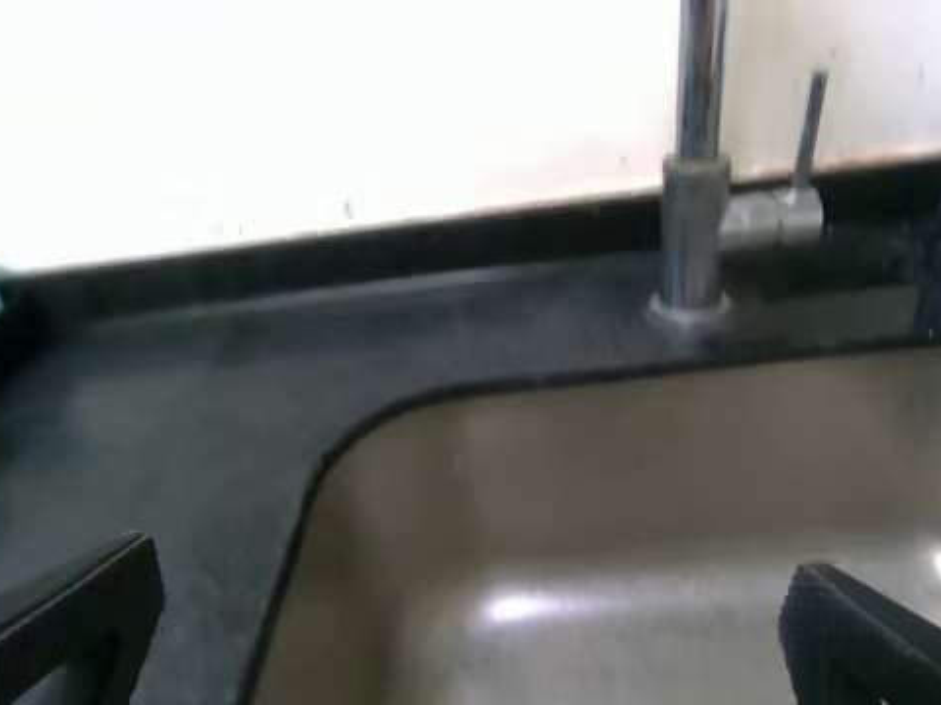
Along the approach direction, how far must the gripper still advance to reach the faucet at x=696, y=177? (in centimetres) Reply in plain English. The forward distance from the fingertips along the approach axis to the faucet at x=696, y=177 is 29.8cm.
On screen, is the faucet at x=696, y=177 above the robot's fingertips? Yes.
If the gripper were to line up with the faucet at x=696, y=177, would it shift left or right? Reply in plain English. To reach the faucet at x=696, y=177, the hand has to go right.
